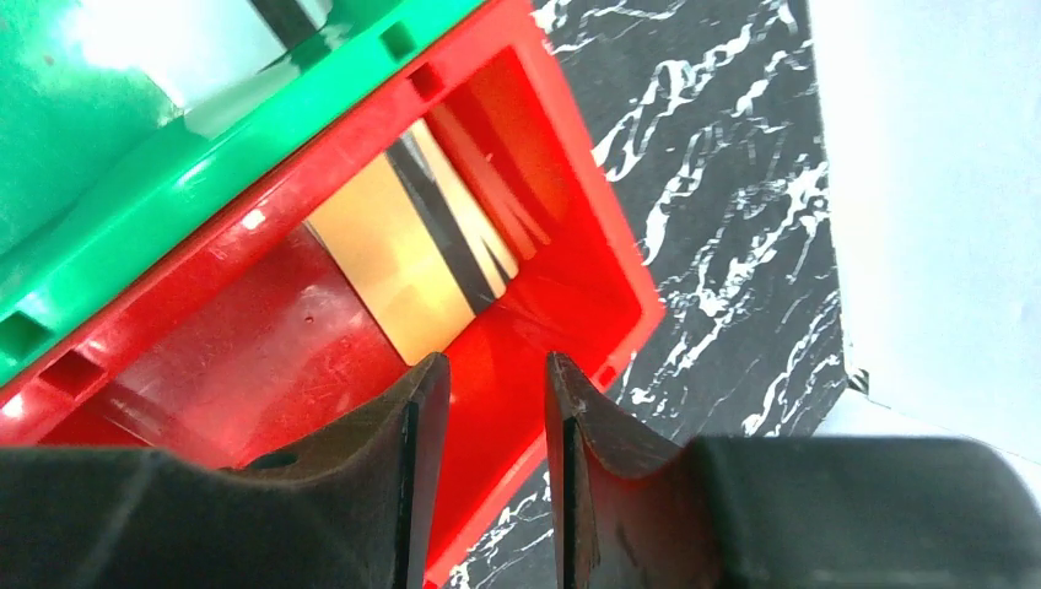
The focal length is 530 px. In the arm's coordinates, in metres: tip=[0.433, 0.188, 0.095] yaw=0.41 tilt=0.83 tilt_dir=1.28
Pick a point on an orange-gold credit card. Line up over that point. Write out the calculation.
Orange-gold credit card: at (403, 227)
Spot straight below the gripper: (388, 303)
Offset right in the image ~ 0.007 m
Offset up in the image ~ 0.029 m
Image right, in the arm's axes = (cos(yaw), sin(yaw)) = (cos(0.41), sin(0.41)) = (0.917, 0.399)
Image up, in the arm's axes = (-sin(yaw), cos(yaw)) = (-0.399, 0.917)
Move = offset right * image right + offset up * image up = 0.007 * (0.917, 0.399) + 0.029 * (-0.399, 0.917) = (-0.005, 0.029) m
Target = tip + move = (0.433, 0.188) + (-0.005, 0.029) = (0.428, 0.217) m
Distance to move = sqrt((-0.005)**2 + 0.029**2) = 0.029 m
Lined up before the move (within 0.02 m)? 0.029 >= 0.02, so no
